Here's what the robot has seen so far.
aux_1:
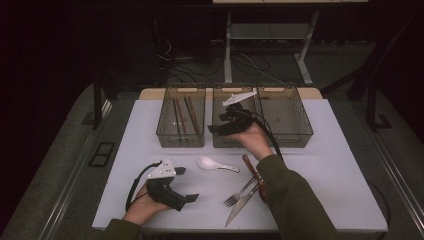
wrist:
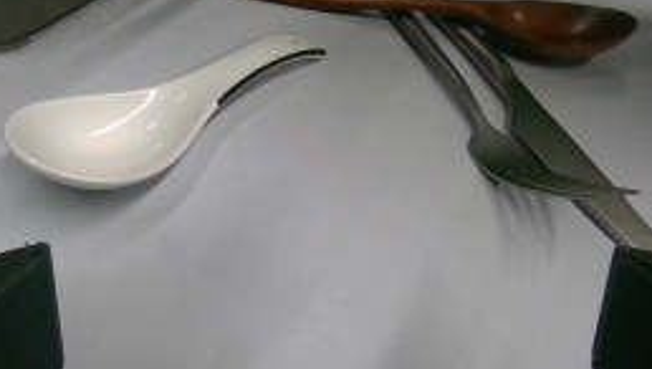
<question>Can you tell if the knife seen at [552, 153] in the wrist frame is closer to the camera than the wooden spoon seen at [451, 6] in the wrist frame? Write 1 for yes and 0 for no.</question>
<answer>1</answer>
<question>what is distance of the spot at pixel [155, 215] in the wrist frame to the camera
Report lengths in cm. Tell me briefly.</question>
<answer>16.2 centimeters from the camera.</answer>
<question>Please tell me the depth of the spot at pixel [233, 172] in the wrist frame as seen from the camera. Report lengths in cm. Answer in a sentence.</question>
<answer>Its depth is about 18.0 centimeters.</answer>
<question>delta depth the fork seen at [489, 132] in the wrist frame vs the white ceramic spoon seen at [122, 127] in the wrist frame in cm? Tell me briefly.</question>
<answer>4.8 centimeters, approximately.</answer>
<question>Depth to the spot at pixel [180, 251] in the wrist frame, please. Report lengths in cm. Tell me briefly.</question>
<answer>Roughly 15.5 centimeters from the viewpoint.</answer>
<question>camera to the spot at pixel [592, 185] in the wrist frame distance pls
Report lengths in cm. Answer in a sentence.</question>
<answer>It's 20.1 centimeters away.</answer>
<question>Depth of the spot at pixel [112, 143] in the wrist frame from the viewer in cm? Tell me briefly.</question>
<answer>About 16.6 centimeters from the camera.</answer>
